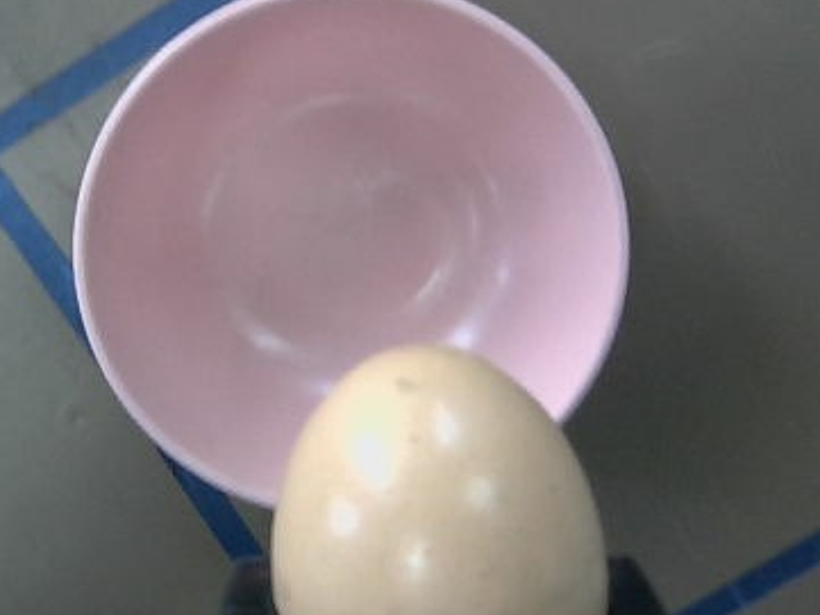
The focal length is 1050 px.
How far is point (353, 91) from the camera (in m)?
0.29
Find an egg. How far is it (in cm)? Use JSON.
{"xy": [439, 563], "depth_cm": 13.0}
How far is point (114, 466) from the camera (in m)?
0.32
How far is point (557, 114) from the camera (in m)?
0.26
